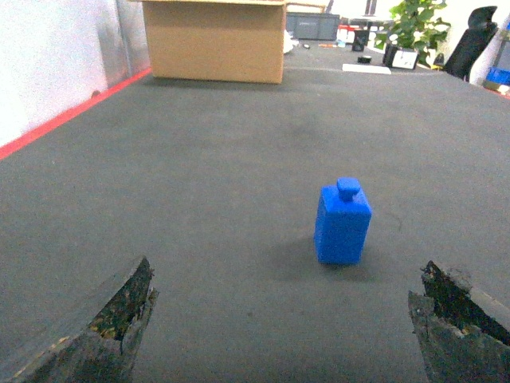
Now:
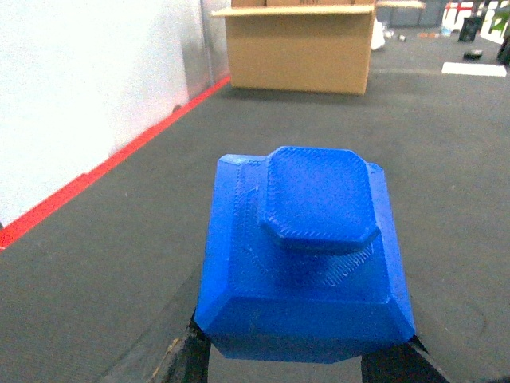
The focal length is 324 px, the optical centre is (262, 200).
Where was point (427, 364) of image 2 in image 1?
on the gripper
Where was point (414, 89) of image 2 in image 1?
[323, 81]
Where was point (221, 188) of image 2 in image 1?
moved
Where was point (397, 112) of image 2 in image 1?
[311, 96]
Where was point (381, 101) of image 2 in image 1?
[296, 89]
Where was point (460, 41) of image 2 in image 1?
[353, 50]
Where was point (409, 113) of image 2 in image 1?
[322, 97]
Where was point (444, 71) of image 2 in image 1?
[343, 69]
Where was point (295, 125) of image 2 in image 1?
[222, 106]
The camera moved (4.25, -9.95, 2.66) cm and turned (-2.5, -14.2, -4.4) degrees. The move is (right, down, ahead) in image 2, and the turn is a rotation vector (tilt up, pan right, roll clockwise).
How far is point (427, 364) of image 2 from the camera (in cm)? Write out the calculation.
Same point in image 1: it moves with the camera, so can't triangulate
Estimated depth ≈ 6.2 cm
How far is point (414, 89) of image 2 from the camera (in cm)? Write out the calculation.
Same point in image 1: (323, 81)
Lens distortion: small
With the camera's turn undone = (323, 81) rotated by (2.5, 14.2, 4.4) degrees = (425, 62)
Disparity in y = 62 - 89 = -27 px
Pixels from centre = 62 - 200 = -138 px
Depth = (focal length × move down - pixels from centre × move ahead) / disparity = (324 × (-9.95) - (-138) × 2.66) / (-27) = (-3223.8 - (-367.08)) / (-27) = -2856.72 / (-27) = 105.8 cm
